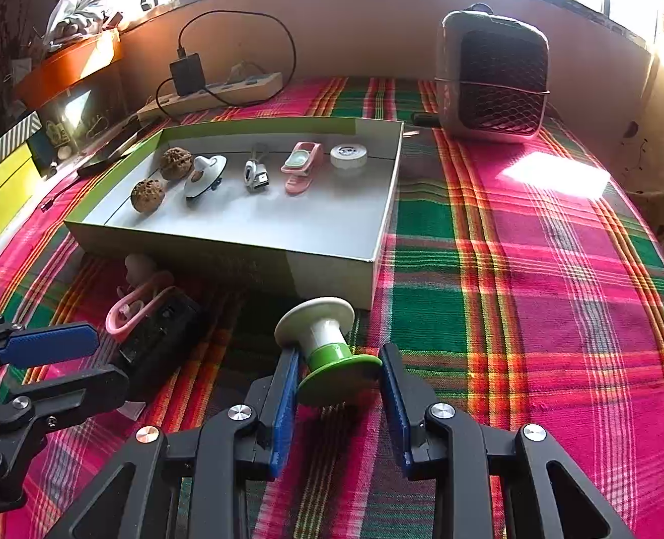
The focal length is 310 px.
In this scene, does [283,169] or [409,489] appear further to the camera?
[283,169]

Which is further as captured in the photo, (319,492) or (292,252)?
(292,252)

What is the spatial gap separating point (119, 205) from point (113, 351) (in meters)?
0.157

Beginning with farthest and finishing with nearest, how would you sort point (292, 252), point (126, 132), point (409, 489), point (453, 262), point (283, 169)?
1. point (126, 132)
2. point (283, 169)
3. point (453, 262)
4. point (292, 252)
5. point (409, 489)

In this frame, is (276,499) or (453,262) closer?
(276,499)

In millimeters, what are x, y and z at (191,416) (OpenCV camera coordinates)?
(-64, 66, 118)

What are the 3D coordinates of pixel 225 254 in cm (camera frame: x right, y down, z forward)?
(-5.1, -0.7, 14.3)

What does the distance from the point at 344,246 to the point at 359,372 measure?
0.293 feet

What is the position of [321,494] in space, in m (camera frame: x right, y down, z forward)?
(-0.004, 0.086, 0.095)

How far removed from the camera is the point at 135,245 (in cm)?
16.3

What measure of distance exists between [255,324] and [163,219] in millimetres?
132

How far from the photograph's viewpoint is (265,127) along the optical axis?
242 mm

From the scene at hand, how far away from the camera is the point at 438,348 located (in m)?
0.132

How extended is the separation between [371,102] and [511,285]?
0.988ft

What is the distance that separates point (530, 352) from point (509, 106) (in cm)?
22.9

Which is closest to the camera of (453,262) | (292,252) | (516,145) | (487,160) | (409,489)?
(409,489)

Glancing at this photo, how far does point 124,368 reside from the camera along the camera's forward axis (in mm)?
113

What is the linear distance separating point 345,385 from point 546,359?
0.101 metres

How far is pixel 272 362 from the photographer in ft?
0.443

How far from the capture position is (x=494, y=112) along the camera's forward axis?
0.231 metres

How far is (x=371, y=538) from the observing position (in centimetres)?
8.1

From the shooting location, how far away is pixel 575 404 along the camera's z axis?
0.333ft

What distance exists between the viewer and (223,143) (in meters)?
0.263
